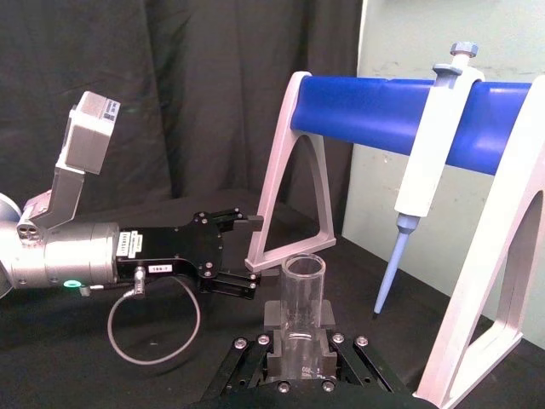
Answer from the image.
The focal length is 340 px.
Give the depth of point (151,171) relative to the camera. (Unit: inches) About 28.9 inches.
ok so point (37,373) and point (124,137), which one is further away from the camera in this shot Point (124,137).
In this picture, how far from the camera is point (314,175) in inches? About 20.8 inches.
Tell me whether point (263,284) is closer to the camera than point (265,43). (yes/no) Yes.
depth of point (497,164)
(Unit: inches) About 9.9 inches.
Say how far point (37,373) is from point (263,284). (Unit: inches) About 9.5 inches.
